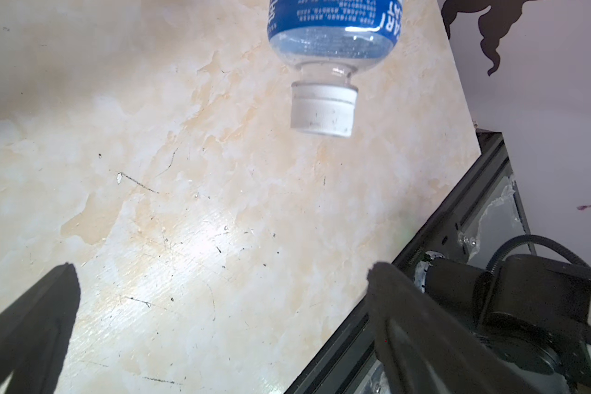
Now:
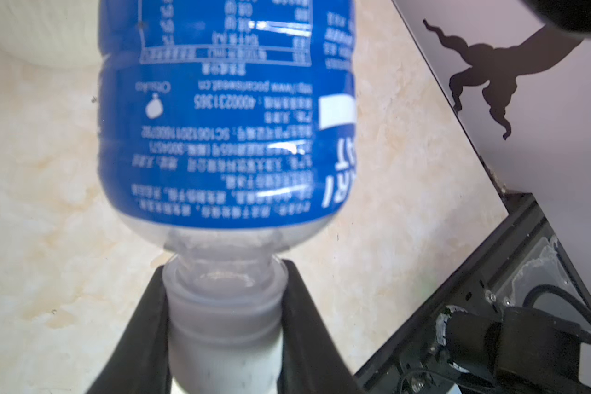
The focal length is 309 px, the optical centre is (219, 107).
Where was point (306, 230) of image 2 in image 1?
moved
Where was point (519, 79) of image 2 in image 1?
[526, 6]
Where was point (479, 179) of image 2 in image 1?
[463, 115]
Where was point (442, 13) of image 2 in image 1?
out of view
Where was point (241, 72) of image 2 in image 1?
moved
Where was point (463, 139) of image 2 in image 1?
[454, 72]
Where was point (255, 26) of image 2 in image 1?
moved
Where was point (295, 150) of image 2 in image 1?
moved
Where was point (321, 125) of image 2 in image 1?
moved
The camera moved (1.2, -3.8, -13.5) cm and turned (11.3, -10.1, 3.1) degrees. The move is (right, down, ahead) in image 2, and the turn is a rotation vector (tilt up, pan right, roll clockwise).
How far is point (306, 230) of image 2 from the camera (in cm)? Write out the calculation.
Same point in image 1: it moved, so can't triangulate
Depth ≈ 6.8 cm
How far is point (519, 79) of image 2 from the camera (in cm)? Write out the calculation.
Same point in image 1: (526, 6)
Lens distortion: small, but non-square pixels can throw off triangulation
Depth ≈ 52.8 cm
